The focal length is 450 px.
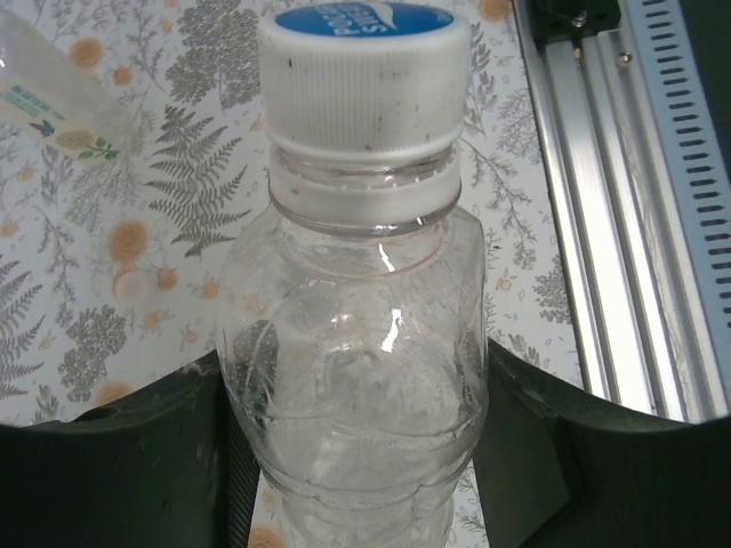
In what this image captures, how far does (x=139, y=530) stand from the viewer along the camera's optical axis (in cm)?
6.4

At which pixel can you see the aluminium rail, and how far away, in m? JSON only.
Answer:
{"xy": [617, 207], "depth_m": 0.349}

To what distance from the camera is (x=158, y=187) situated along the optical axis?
1.361 ft

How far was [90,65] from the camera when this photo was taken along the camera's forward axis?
0.456 m

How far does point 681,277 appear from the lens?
332 millimetres

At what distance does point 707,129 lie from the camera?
13.79 inches

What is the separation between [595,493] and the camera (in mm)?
62

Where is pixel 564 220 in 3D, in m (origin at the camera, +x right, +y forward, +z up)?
(0.161, 0.353, 0.043)

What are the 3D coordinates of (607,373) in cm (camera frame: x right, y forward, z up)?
(18.1, 32.7, -7.3)

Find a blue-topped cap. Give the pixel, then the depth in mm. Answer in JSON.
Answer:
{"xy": [362, 67], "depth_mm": 53}

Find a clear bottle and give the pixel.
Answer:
(353,377)

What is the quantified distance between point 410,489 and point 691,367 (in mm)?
327

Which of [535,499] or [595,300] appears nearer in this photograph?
[535,499]

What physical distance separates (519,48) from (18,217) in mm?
495

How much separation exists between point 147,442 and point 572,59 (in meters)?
0.432

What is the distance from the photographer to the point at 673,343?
32.4cm

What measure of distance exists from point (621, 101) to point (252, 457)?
1.310 ft

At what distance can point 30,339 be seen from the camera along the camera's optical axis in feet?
1.322

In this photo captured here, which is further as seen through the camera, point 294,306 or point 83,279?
point 83,279

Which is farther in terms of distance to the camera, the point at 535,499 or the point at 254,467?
the point at 254,467
